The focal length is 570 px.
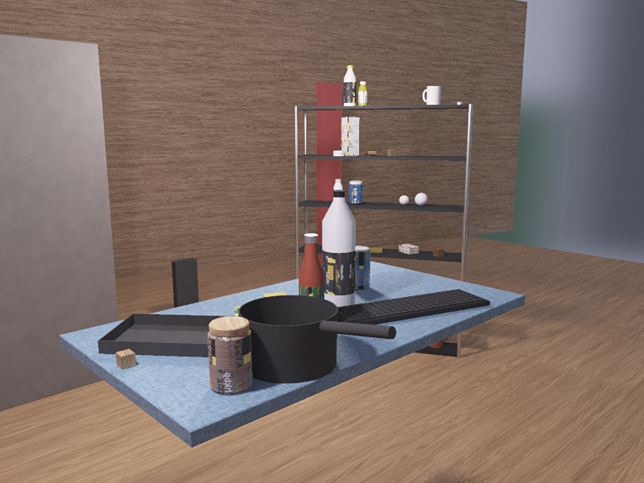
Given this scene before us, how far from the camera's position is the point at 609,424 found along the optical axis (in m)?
2.26

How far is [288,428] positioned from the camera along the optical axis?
7.326 feet

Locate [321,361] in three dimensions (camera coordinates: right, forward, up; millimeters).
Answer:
(-1, 1084, -229)

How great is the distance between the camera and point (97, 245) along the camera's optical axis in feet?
8.38

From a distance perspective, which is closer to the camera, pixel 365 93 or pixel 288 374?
pixel 288 374

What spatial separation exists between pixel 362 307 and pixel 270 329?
46.8 cm

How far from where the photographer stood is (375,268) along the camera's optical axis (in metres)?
1.95

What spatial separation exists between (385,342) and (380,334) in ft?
1.07

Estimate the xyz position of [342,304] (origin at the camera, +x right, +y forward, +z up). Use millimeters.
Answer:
(54, 1496, -167)

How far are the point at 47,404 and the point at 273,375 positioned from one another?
5.920 ft

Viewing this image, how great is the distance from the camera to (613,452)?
81.24 inches

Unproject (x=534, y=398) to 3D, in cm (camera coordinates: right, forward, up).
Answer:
(93.1, 248.4, -68.7)

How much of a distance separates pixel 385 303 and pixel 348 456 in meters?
0.82

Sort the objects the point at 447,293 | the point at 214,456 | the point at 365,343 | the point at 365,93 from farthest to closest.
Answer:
the point at 365,93, the point at 214,456, the point at 447,293, the point at 365,343

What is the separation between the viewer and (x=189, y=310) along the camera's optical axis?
1498mm

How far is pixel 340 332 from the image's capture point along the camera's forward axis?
102.4 centimetres

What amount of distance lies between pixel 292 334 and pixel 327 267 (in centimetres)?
46.2

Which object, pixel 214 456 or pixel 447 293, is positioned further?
pixel 214 456

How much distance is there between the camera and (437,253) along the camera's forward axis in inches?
113.25

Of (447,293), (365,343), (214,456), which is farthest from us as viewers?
(214,456)

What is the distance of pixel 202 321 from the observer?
136.6 cm

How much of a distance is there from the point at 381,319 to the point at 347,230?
0.25 meters
